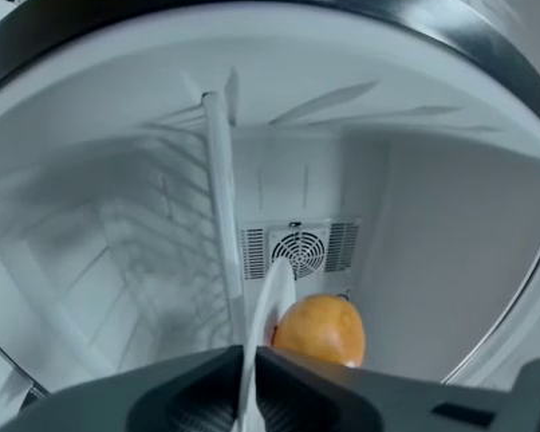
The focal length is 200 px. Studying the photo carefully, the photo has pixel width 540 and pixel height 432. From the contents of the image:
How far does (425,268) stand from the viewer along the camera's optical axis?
0.702 ft

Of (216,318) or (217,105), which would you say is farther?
(216,318)

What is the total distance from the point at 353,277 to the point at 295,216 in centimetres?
16.5

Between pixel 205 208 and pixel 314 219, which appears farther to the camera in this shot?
pixel 314 219

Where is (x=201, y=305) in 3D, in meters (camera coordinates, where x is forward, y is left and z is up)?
(0.314, 0.118, -0.153)

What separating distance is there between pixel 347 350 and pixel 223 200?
13.2 centimetres

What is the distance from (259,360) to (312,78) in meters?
0.123

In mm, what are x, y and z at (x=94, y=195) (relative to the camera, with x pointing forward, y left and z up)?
(187, 200, 31)

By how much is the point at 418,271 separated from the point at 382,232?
84 mm

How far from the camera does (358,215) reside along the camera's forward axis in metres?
0.293

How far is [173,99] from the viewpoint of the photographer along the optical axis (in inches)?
2.58

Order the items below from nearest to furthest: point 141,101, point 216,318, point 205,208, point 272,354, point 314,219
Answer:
point 141,101
point 272,354
point 205,208
point 314,219
point 216,318

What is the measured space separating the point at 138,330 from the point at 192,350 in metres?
0.114

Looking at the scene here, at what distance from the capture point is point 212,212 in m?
0.258

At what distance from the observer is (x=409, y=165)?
0.235 meters

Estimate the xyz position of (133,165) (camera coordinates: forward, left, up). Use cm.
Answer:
(21.8, 16.5, 6.7)

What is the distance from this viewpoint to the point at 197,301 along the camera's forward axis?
30.9cm

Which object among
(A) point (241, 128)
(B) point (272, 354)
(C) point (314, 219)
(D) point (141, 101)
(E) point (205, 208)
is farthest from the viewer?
(C) point (314, 219)

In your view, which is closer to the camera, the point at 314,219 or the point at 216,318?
the point at 314,219

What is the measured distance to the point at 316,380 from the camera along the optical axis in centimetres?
6.1

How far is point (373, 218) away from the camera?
298mm

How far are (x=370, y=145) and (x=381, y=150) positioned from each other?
1.9 cm

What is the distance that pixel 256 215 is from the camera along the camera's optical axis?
0.271 m
